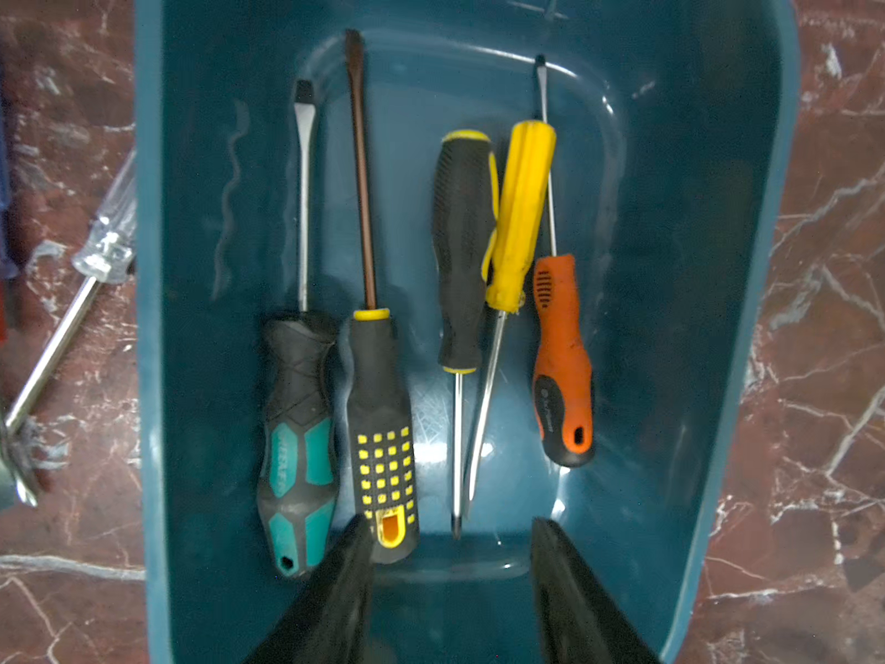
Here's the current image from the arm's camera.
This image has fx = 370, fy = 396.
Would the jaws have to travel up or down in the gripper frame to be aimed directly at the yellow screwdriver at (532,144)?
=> up
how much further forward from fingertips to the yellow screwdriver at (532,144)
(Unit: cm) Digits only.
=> 9.0
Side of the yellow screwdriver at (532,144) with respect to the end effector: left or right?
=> right
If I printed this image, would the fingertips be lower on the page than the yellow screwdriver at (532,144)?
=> yes
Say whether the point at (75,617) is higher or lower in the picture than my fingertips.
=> lower
